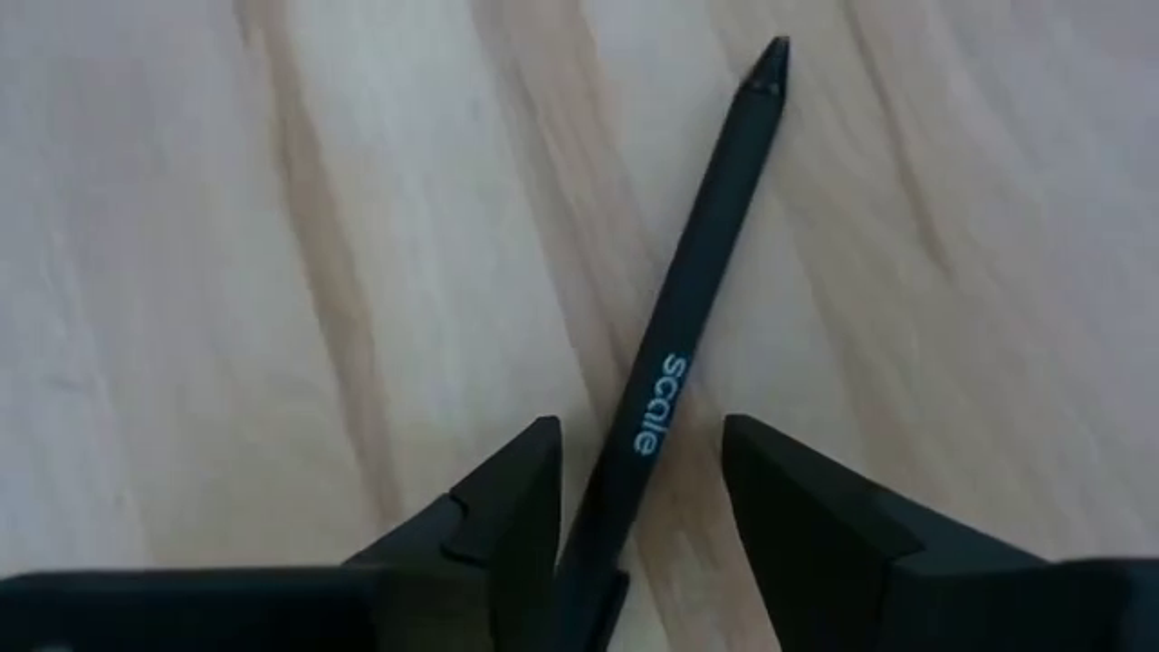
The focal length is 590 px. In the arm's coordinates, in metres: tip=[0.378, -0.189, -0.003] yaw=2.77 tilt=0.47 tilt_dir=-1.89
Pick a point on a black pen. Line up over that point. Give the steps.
Black pen: at (589, 578)
Going straight down, the gripper lands at: (638, 434)
Gap right in the picture ≈ -0.009 m
Gap up in the picture ≈ -0.027 m
Picture right, in the arm's axes = (cos(yaw), sin(yaw)) = (cos(2.77), sin(2.77)) = (-0.932, 0.363)
Picture up, in the arm's axes = (-sin(yaw), cos(yaw)) = (-0.363, -0.932)
Move = gap right × picture right + gap up × picture up = -0.009 × (-0.932, 0.363) + (-0.027) × (-0.363, -0.932) = (0.018, 0.022) m
Target = tip + move = (0.378, -0.189) + (0.018, 0.022) = (0.396, -0.167) m
Length of the move = √(0.018² + 0.022²) = 0.028 m
Lined up before moving (within 0.02 m)? 0.028 ≥ 0.02, so no
